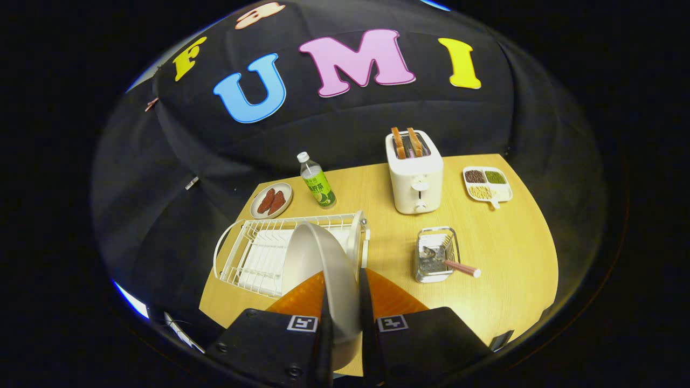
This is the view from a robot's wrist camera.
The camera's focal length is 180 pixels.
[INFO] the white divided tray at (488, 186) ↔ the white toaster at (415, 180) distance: 28.2 centimetres
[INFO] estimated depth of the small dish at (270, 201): 66.1 centimetres
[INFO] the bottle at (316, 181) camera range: 48.3 centimetres
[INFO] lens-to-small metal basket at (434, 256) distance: 33.7 centimetres
